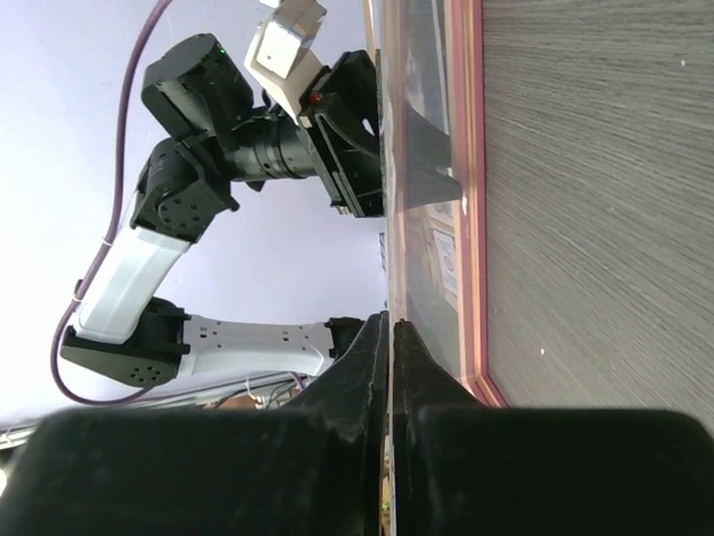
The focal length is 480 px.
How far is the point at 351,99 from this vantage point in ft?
1.200

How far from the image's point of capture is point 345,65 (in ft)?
1.184

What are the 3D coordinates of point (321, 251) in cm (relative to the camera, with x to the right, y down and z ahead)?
(-6.8, -3.3, 99.1)

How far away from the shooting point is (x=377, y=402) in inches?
3.19

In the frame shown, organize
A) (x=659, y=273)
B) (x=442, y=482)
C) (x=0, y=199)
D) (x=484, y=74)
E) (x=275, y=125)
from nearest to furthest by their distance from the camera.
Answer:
(x=442, y=482) → (x=659, y=273) → (x=484, y=74) → (x=275, y=125) → (x=0, y=199)

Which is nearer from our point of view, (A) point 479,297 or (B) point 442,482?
(B) point 442,482

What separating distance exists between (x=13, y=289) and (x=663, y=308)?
41.46 inches

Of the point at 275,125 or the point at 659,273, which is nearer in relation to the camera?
the point at 659,273

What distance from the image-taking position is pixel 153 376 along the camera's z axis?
0.583 meters

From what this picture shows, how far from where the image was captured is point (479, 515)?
29mm

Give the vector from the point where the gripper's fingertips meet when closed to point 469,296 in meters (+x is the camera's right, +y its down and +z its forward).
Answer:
(0.088, 0.008, 0.268)

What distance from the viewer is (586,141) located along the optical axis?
0.225m

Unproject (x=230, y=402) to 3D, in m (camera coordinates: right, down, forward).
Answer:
(-0.259, 0.279, 1.023)

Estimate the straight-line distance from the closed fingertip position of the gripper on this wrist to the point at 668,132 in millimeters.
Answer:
129

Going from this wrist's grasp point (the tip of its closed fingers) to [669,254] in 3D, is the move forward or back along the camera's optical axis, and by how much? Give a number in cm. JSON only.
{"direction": "forward", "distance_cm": 3.2}

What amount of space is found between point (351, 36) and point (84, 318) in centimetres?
55.5

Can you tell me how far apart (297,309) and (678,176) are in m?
0.916

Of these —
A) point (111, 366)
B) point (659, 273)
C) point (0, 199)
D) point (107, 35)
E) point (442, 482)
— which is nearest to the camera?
point (442, 482)

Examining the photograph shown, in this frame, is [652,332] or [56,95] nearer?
[652,332]

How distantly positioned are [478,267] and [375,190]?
0.361 feet

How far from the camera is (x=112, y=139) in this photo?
832mm

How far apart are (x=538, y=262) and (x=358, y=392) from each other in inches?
9.60

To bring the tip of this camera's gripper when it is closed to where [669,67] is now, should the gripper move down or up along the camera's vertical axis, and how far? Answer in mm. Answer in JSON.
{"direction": "up", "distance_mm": 91}

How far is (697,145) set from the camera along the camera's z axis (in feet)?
0.521

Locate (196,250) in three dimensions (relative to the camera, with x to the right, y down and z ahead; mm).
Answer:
(-303, -33, 952)

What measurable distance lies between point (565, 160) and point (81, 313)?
1.614ft

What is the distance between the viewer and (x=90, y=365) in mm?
549
